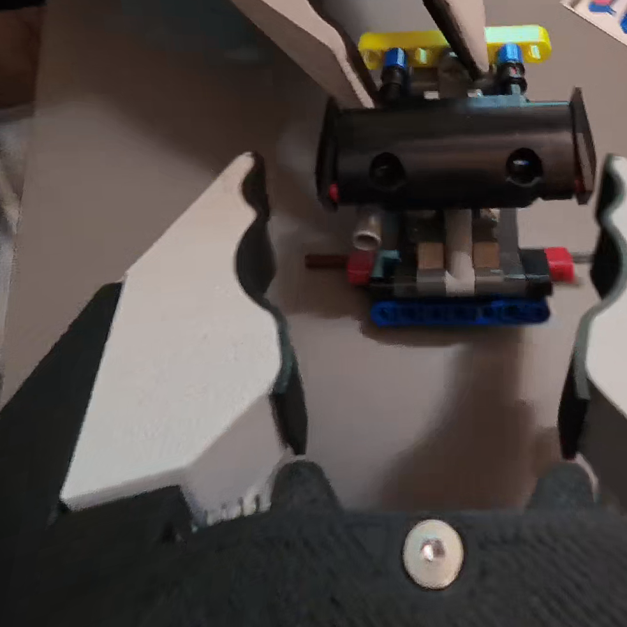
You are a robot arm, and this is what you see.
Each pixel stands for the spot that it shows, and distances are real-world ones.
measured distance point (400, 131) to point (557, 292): 9 cm
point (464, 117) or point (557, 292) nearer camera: point (464, 117)
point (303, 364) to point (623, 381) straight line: 12 cm
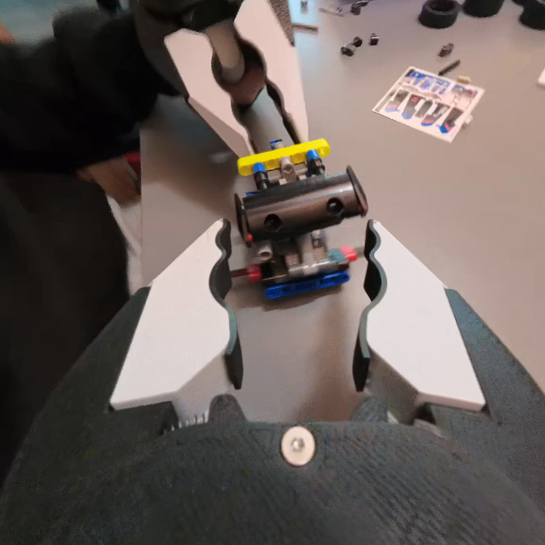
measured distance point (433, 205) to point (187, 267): 20 cm
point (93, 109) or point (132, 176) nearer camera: point (93, 109)
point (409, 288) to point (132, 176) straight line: 109 cm
